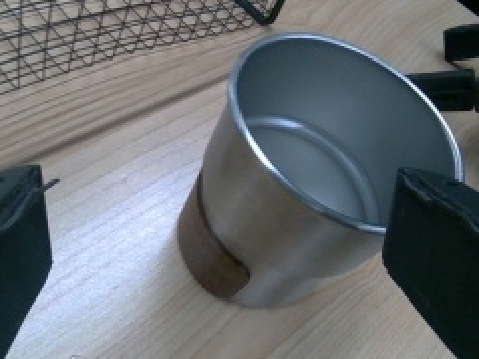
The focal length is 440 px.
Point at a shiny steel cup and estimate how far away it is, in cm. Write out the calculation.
Location: (329, 122)
Edges: (187, 262), (400, 74)
Size in the image = √((400 - 187)² + (262 - 74)²) = 284 px
True size ≈ 10.7 cm
Depth = focal length × true size / size in the image = 440 × 10.7 / 284 = 16.6 cm
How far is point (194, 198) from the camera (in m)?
0.173
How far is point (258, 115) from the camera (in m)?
0.176
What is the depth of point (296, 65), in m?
0.161
